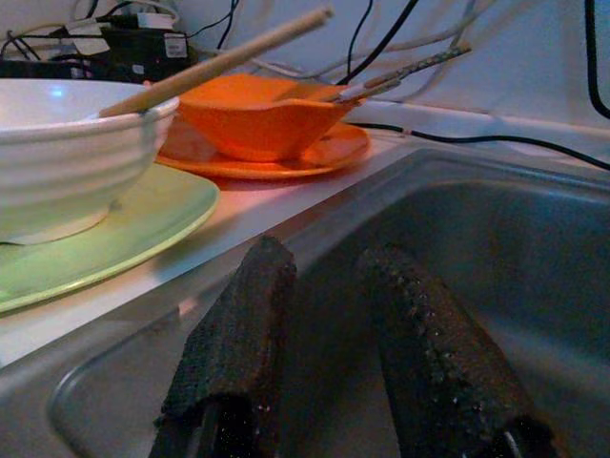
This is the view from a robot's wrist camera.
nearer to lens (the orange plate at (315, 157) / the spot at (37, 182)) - The spot at (37, 182)
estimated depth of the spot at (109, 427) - 4in
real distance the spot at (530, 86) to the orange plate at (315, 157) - 9in
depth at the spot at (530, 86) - 15in
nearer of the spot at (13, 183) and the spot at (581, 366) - The spot at (13, 183)
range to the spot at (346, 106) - 12in
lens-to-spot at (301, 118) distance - 11in
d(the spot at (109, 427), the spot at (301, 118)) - 9in
